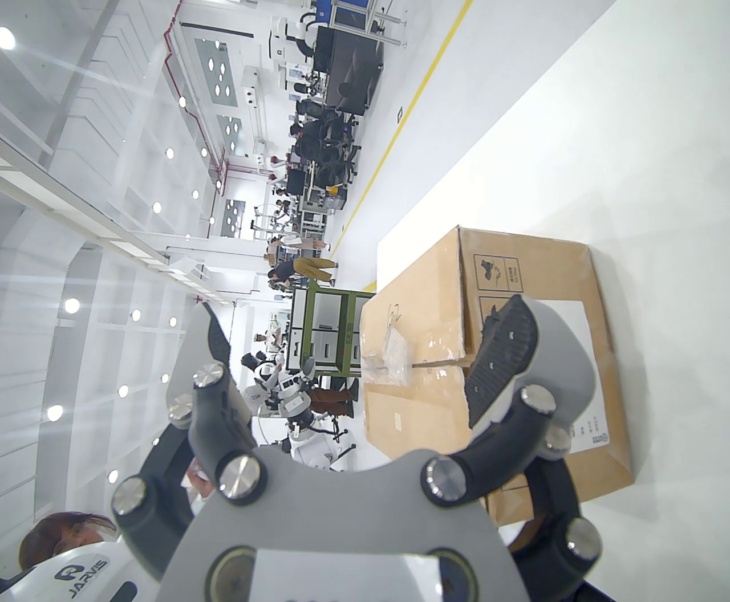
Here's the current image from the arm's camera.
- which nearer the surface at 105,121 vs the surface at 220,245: The surface at 105,121
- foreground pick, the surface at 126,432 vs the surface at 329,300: The surface at 329,300
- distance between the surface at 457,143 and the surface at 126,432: 21.9 ft
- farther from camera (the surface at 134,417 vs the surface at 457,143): The surface at 134,417
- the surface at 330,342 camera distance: 7.6 ft
